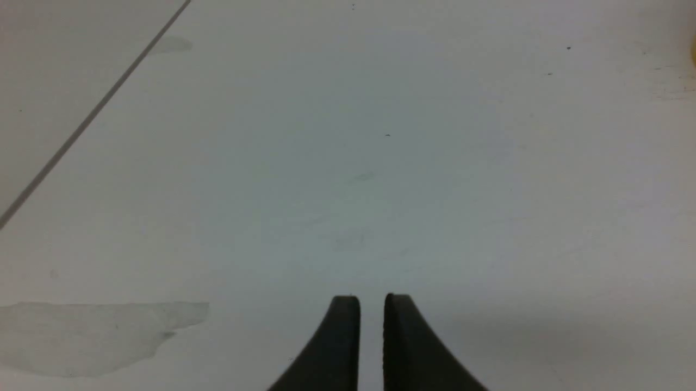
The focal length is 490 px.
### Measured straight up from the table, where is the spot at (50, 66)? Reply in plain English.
The spot at (50, 66) is 0 cm above the table.

